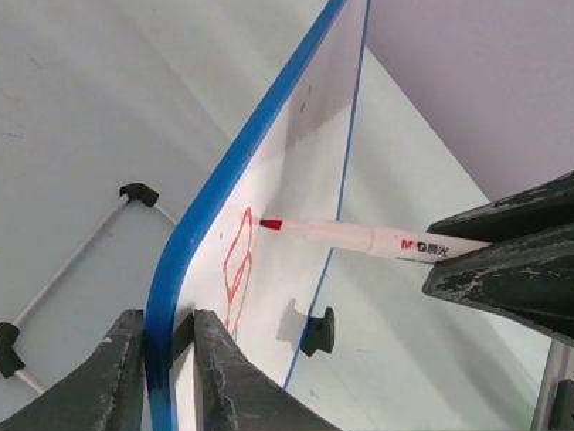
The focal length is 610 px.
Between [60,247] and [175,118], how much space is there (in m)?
0.161

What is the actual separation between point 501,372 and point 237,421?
56.4 centimetres

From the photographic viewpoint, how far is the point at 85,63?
16.45 inches

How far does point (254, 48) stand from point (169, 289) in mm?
487

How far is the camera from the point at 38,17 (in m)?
0.408

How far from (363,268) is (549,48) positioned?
383mm

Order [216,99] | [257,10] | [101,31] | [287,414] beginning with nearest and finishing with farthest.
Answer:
[287,414] < [101,31] < [216,99] < [257,10]

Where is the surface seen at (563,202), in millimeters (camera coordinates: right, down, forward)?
(81, -4, 200)

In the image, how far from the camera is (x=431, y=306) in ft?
1.859

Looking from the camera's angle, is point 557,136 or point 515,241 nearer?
point 515,241

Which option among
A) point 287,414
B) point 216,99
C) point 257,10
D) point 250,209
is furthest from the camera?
point 257,10

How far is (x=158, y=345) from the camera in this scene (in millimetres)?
134

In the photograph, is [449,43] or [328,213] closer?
[328,213]

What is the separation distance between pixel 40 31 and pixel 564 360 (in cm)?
59.4

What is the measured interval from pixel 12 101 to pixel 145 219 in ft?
0.361

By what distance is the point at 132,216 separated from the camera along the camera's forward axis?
377 millimetres

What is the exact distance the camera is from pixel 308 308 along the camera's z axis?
14.22 inches

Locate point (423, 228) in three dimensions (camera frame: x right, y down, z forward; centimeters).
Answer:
(12.9, 1.4, 63.2)

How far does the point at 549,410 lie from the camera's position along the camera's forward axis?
609 mm

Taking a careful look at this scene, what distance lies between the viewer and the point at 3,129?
1.121ft

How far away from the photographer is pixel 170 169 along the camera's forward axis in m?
0.422

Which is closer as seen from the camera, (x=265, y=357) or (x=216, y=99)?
(x=265, y=357)

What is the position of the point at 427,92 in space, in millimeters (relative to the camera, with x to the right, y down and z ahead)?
(169, -151, 810)
